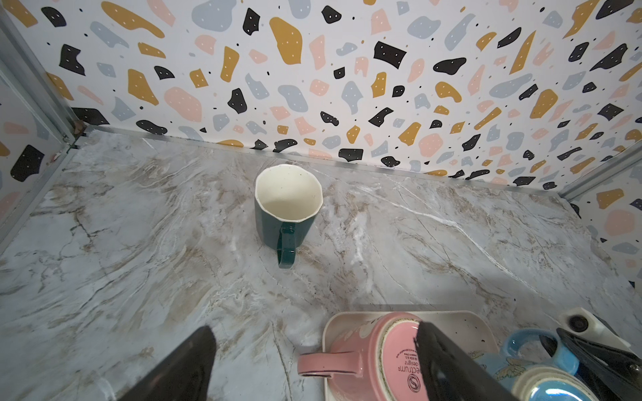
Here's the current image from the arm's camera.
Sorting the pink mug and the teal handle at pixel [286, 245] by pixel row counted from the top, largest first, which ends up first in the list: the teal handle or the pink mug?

the pink mug

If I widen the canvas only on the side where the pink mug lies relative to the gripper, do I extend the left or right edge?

right

